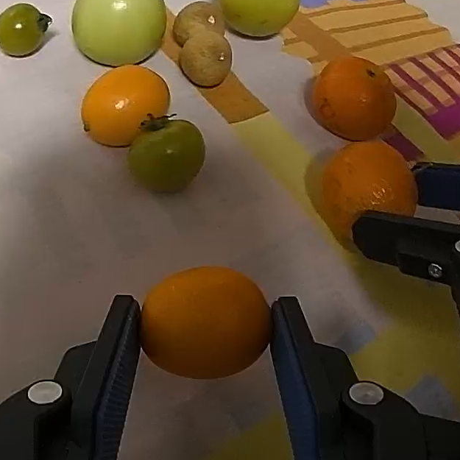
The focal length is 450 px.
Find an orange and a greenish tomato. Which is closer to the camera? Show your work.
Orange: at (203, 320), depth ≈ 10.8 cm
Greenish tomato: at (166, 154), depth ≈ 16.7 cm
Compare the depths: 10.8 < 16.7
Closer to the camera: orange
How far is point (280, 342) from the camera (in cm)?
10.4
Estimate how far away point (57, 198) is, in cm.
17.2
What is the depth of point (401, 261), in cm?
13.4
